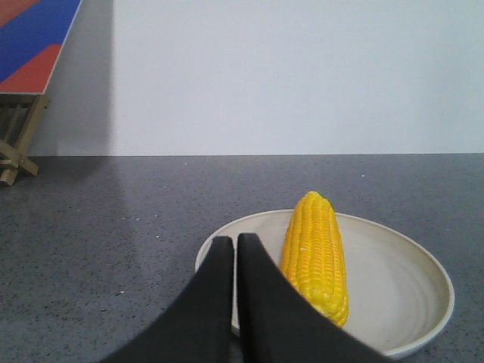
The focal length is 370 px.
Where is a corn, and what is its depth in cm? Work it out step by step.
Pixel: (313, 256)
Edge pixels: (281, 263), (343, 257)
Apparent span = sqrt((343 - 281)**2 + (263 - 257)**2) = 62 px
Real span ~ 4.7 cm
Distance = focal length * real span / apparent span = 370 * 4.7 / 62 = 28.0 cm
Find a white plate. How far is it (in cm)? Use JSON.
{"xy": [401, 290], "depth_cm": 30.2}
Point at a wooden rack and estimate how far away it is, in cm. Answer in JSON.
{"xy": [20, 111], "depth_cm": 62.3}
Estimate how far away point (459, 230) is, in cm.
41.6
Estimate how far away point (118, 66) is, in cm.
64.8
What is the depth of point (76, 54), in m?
0.64
